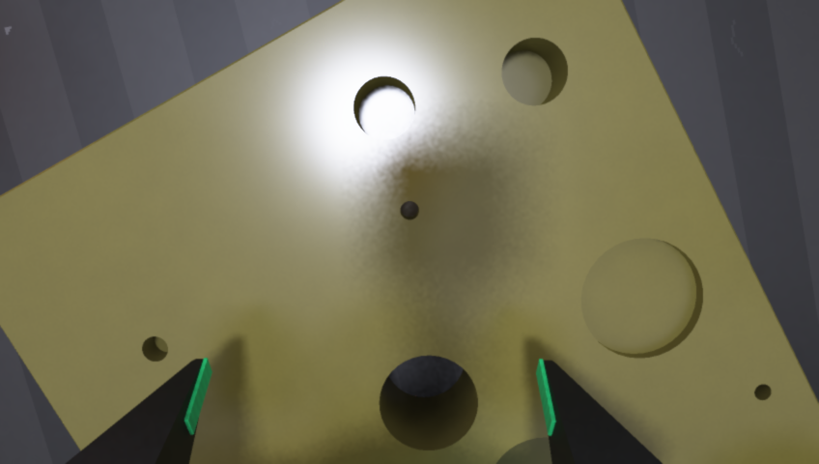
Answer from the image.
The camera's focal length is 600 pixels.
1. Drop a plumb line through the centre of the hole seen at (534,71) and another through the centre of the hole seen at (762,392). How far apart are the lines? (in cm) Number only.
9.5
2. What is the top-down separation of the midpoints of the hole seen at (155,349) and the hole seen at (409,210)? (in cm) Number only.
6.9
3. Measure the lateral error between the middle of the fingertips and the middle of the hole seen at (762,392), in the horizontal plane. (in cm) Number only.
9.4
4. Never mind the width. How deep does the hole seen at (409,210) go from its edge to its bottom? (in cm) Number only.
0.8
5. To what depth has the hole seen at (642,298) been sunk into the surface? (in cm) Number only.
0.3
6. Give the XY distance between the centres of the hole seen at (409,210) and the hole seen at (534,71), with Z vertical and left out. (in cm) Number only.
4.2
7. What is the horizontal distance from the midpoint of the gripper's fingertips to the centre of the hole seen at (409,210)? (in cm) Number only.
3.1
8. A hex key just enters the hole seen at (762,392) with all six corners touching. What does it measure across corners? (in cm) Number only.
0.4
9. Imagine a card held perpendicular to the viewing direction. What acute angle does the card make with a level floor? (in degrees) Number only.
7
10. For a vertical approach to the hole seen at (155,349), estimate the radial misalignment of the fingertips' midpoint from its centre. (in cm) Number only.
5.4
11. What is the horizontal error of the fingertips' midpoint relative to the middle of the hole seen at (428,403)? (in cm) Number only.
2.1
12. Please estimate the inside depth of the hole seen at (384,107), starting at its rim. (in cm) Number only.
1.7
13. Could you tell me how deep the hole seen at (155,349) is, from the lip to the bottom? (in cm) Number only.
0.7
